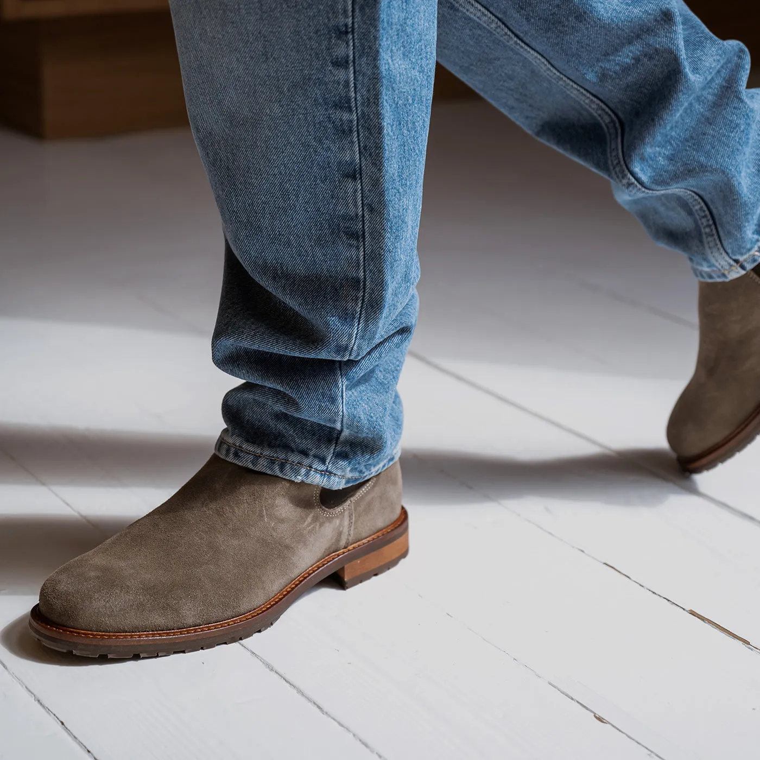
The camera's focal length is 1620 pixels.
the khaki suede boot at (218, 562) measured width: 11.7 centimeters
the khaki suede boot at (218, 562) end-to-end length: 27.1 centimeters
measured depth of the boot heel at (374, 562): 119.1 centimeters
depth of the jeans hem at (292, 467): 113.0 centimeters
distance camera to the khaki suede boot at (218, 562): 111.3 centimeters
